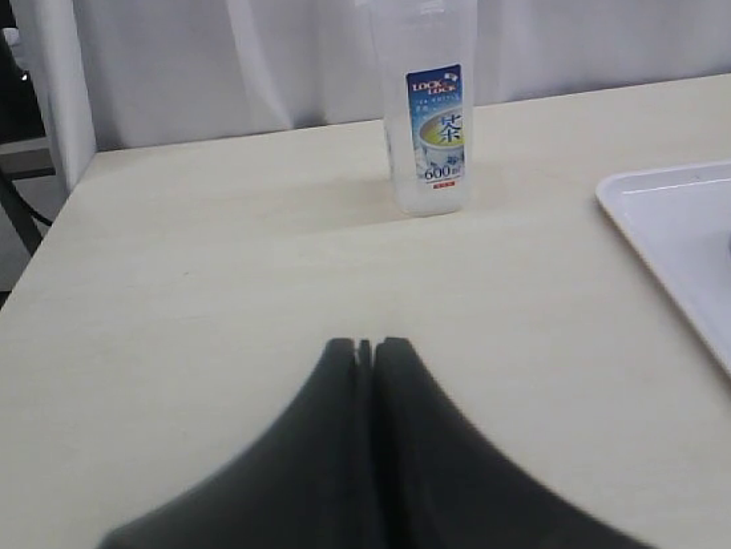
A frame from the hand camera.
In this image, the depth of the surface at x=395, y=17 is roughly 42.0 cm.
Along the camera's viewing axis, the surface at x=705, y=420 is 32.7 cm out.
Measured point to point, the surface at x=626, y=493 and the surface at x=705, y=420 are 6.2 cm apart.
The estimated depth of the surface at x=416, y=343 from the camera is 39.3 cm.
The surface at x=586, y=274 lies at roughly 42.9 cm from the camera.
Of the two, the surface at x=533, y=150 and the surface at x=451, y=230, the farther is the surface at x=533, y=150.
